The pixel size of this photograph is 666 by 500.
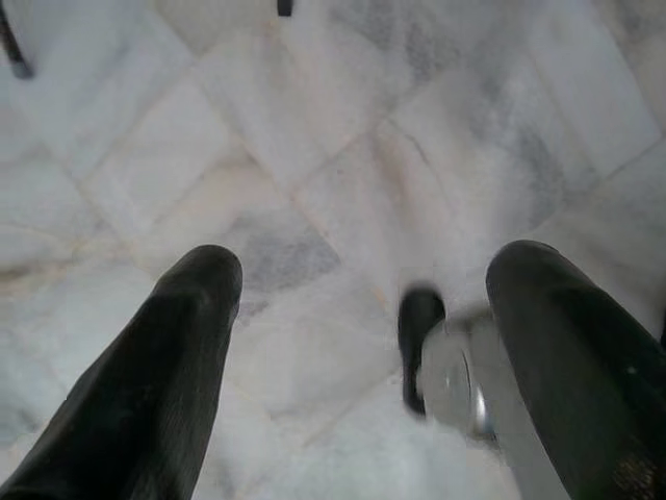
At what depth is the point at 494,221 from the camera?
631mm

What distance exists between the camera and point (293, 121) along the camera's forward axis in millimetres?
649

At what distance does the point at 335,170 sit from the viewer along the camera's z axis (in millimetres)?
644

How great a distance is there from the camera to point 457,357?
12.19 inches

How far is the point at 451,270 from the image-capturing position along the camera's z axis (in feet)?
2.073

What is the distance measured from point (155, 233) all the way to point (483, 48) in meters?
0.587

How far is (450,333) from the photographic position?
0.335 meters

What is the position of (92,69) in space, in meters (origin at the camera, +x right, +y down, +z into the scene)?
(-0.396, -0.298, 0.673)

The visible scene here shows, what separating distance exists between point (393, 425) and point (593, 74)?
61.2 cm

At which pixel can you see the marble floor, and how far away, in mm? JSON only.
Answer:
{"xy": [311, 156], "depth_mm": 646}

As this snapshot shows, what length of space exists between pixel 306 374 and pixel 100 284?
0.360 metres

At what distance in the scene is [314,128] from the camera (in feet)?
2.123

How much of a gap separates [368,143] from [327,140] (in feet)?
0.212

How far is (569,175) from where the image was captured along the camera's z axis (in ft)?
2.054

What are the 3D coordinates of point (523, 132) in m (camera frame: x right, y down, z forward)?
(0.288, -0.181, 0.631)
